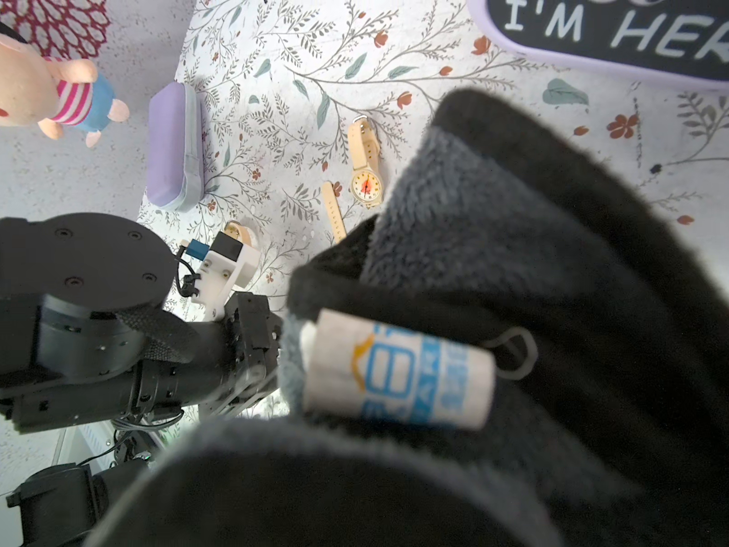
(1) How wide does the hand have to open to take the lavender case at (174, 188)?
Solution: approx. 7.1 centimeters
